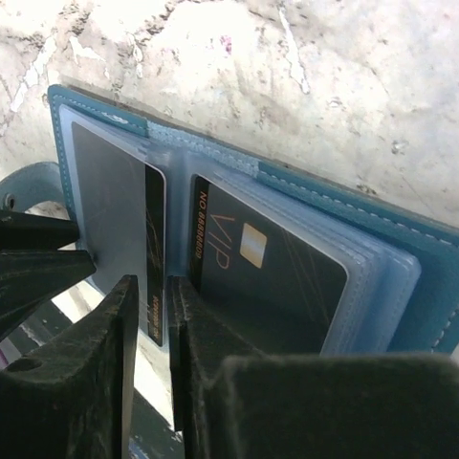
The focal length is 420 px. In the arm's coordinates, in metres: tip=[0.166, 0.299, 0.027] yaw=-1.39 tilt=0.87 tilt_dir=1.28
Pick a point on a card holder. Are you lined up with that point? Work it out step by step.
Card holder: at (458, 258)
Going straight down, the gripper lands at: (161, 279)
Error right in the image ≈ 0.081 m
Error up in the image ≈ 0.043 m
Image right, in the arm's axes = (cos(yaw), sin(yaw)) = (cos(-1.39), sin(-1.39)) = (0.180, -0.984)
Image up, in the arm's axes = (-sin(yaw), cos(yaw)) = (0.984, 0.180)
Move = error right × image right + error up × image up = 0.081 × (0.180, -0.984) + 0.043 × (0.984, 0.180) = (0.057, -0.072) m
Goal = tip + move = (0.166, 0.299) + (0.057, -0.072) = (0.223, 0.227) m
Distance to move = √(0.057² + (-0.072)²) = 0.092 m
Lined up (within 0.02 m)? 0.092 ≥ 0.02, so no
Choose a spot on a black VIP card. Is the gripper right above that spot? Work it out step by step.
Black VIP card: at (270, 282)
Going straight down, the gripper lands at: (161, 279)
Error right in the image ≈ 0.044 m
Error up in the image ≈ 0.022 m
Image right, in the arm's axes = (cos(yaw), sin(yaw)) = (cos(-1.39), sin(-1.39)) = (0.180, -0.984)
Image up, in the arm's axes = (-sin(yaw), cos(yaw)) = (0.984, 0.180)
Move = error right × image right + error up × image up = 0.044 × (0.180, -0.984) + 0.022 × (0.984, 0.180) = (0.030, -0.039) m
Goal = tip + move = (0.166, 0.299) + (0.030, -0.039) = (0.196, 0.260) m
Distance to move = √(0.030² + (-0.039)²) = 0.049 m
Lined up (within 0.02 m)? 0.049 ≥ 0.02, so no
